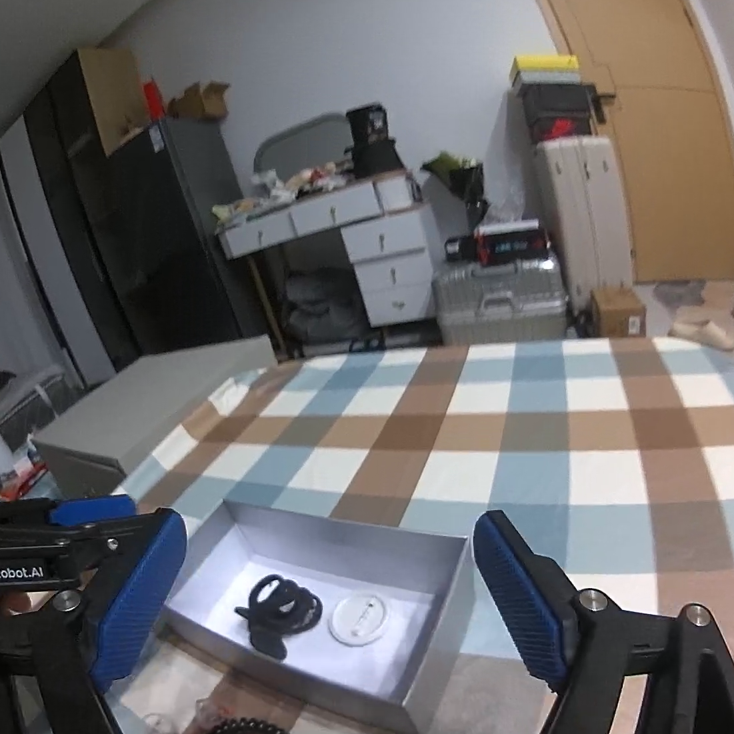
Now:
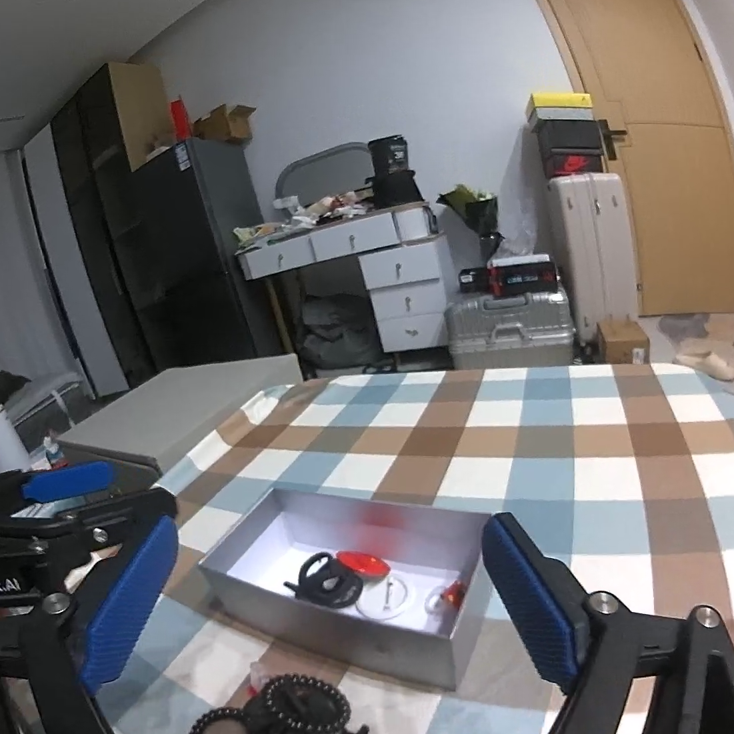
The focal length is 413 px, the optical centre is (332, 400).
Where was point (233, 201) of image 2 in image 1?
[210, 179]
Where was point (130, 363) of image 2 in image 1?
[116, 349]
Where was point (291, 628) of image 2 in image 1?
[244, 658]
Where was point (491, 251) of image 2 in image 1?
[478, 219]
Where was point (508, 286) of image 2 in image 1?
[496, 254]
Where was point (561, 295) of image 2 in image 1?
[552, 262]
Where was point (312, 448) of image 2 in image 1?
[280, 441]
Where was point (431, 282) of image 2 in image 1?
[417, 252]
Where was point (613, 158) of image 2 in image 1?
[602, 122]
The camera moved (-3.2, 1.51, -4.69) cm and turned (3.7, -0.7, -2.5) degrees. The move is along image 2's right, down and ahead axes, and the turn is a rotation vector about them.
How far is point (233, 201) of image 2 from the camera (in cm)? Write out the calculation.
In image 1: (210, 179)
Lens distortion: too large to triangulate
Depth ≈ 201.7 cm
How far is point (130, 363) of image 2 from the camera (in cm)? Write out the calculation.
In image 1: (116, 349)
Lens distortion: too large to triangulate
Depth ≈ 274.9 cm
